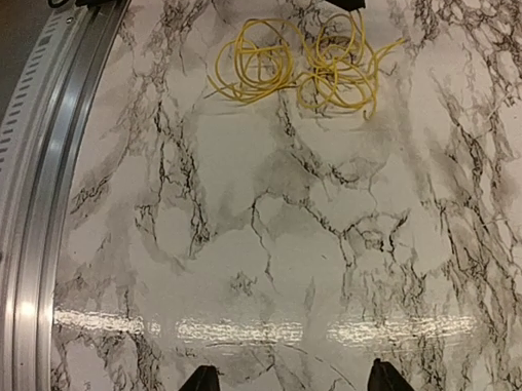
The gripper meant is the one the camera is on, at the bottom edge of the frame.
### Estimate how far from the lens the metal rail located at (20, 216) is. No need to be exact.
It's 24 cm away.

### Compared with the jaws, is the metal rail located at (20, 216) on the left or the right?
Easy: left.

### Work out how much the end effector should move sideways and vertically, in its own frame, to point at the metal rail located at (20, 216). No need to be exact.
It's 23 cm left and 3 cm down.

